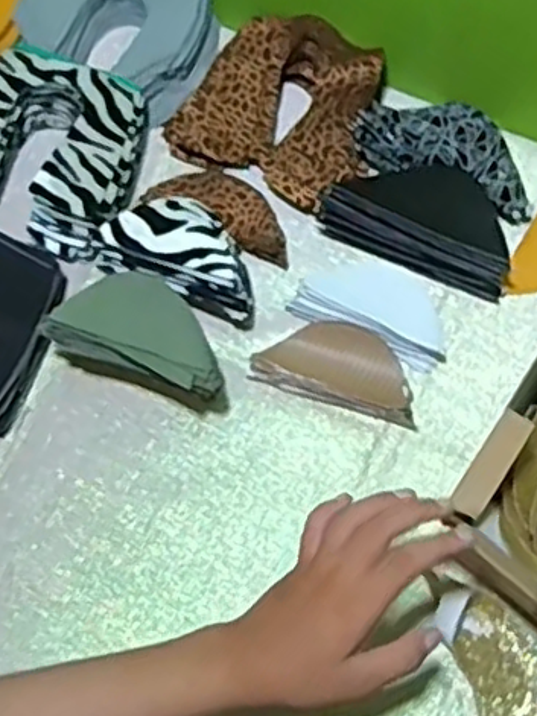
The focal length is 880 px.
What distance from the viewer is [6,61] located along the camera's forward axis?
2.387ft

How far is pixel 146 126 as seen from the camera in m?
0.730

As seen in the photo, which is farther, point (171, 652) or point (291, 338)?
point (291, 338)

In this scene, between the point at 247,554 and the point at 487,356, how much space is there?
23.3cm

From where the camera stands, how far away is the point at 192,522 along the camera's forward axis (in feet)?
2.051

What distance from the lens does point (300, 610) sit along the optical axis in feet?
1.518

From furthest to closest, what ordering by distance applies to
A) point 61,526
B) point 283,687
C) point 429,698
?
point 61,526 → point 429,698 → point 283,687

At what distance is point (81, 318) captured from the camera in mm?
601

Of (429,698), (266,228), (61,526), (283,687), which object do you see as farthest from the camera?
(266,228)

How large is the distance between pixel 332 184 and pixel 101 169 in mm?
178

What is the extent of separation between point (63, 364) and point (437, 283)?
29.6 cm

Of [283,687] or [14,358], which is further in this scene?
[14,358]

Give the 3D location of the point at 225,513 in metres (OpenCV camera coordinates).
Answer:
(-0.031, 0.112, 0.626)

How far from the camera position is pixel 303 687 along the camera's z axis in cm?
45.0

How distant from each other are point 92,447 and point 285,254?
0.692ft

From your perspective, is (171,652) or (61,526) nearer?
(171,652)

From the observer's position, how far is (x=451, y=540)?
453mm

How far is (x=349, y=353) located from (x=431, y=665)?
9.06 inches

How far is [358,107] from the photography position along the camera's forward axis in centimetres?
70.5

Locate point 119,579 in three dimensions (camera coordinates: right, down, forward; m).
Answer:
(-0.105, 0.157, 0.612)

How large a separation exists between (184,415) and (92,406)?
0.071m

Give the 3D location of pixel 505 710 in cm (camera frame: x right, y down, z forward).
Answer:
(15.7, 23.3, 56.0)

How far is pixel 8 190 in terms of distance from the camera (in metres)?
0.740
